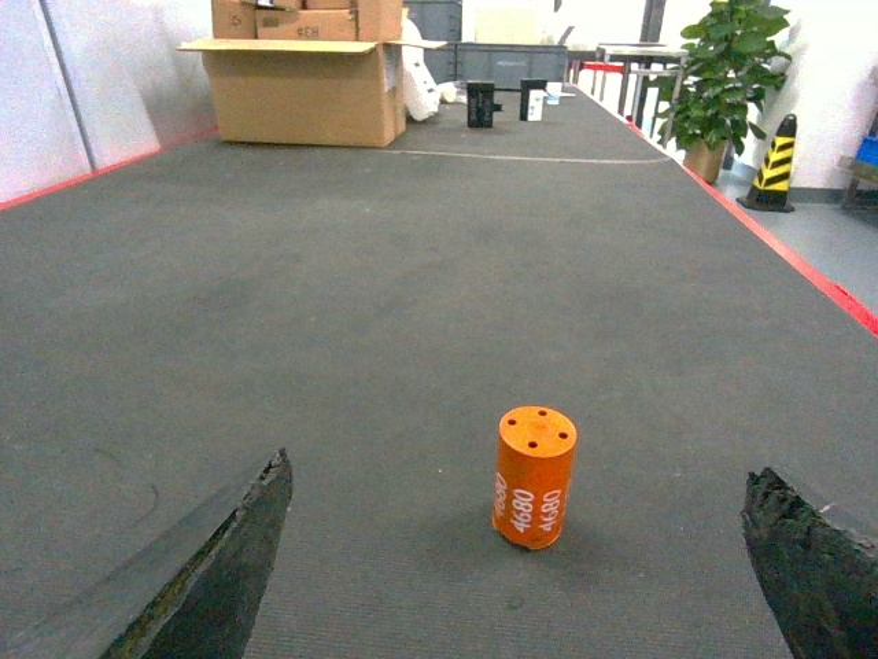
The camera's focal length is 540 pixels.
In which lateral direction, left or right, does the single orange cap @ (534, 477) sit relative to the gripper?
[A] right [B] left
[A]
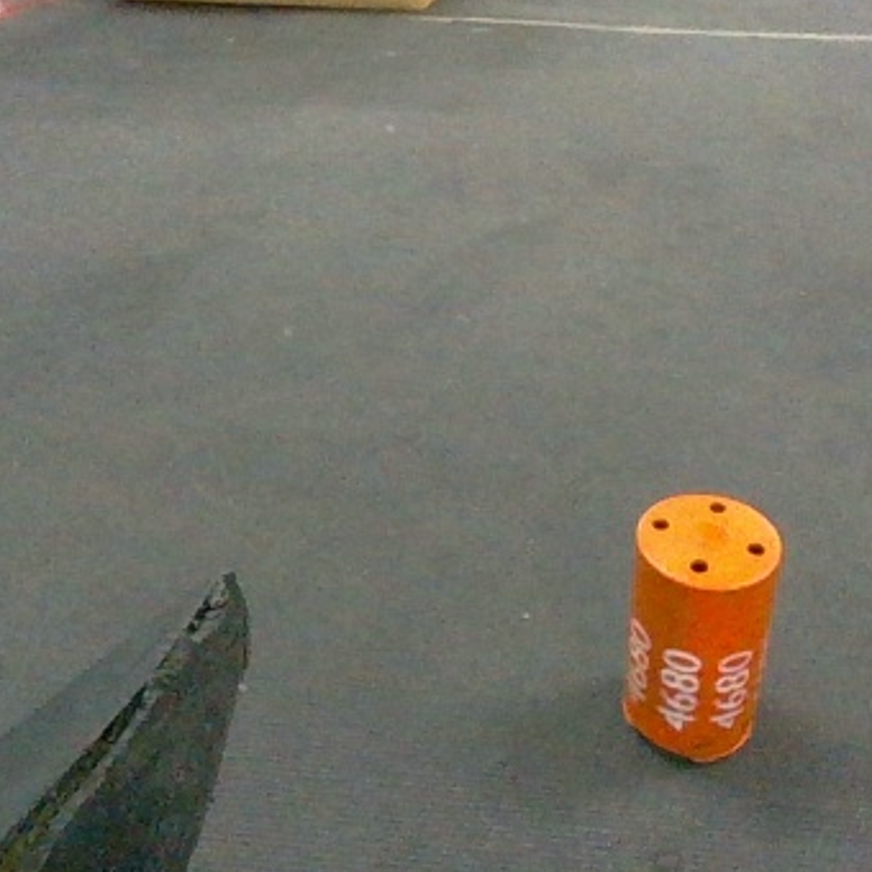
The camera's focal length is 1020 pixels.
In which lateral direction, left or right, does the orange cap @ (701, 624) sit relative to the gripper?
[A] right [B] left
[A]
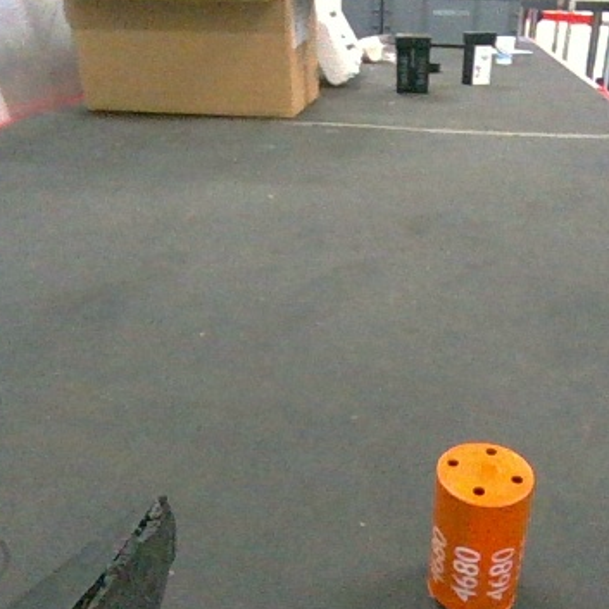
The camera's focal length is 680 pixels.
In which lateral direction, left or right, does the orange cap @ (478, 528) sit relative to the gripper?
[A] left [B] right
[B]
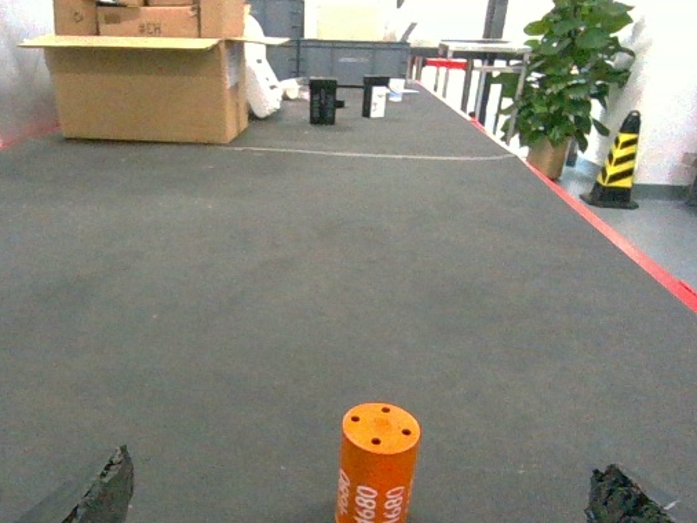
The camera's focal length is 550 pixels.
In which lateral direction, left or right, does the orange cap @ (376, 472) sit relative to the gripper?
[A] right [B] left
[A]
